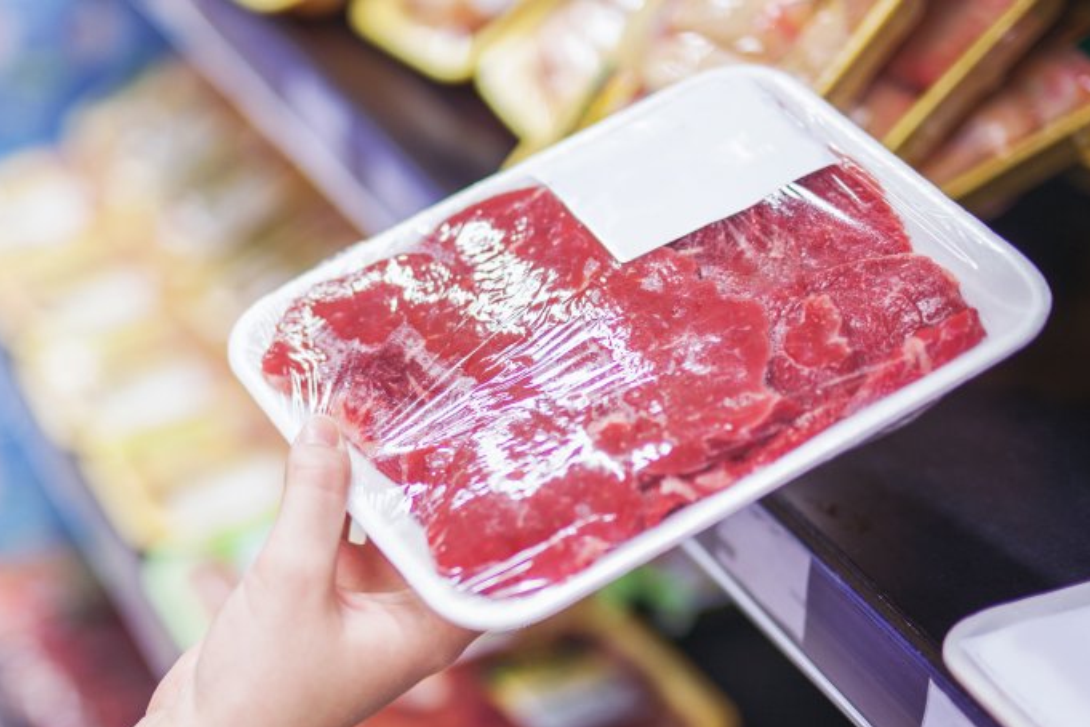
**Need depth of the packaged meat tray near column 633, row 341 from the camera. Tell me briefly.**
Around 0.622 meters.

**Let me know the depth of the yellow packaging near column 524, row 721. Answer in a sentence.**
It's about 1.005 meters away.

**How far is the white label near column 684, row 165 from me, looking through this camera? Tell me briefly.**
0.663 meters.

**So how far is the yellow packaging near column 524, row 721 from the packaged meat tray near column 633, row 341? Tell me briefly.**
About 0.413 meters.

